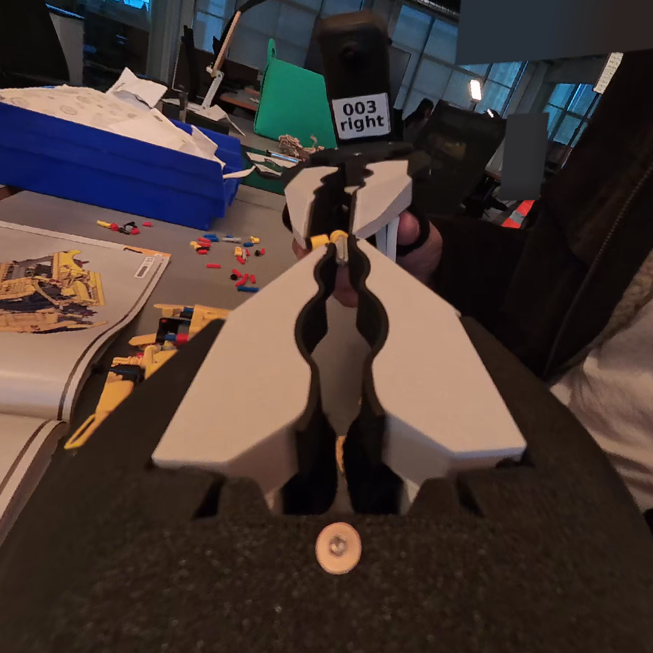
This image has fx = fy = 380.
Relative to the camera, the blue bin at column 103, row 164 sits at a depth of 0.47 m.
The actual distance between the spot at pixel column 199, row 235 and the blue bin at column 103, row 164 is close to 0.14 m.
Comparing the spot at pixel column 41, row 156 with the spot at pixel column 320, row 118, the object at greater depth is the spot at pixel column 320, row 118.
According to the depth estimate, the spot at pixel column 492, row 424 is 0.07 m from the camera.
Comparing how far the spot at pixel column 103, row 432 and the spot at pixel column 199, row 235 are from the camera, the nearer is the spot at pixel column 103, row 432.
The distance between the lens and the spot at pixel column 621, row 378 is 0.26 m.
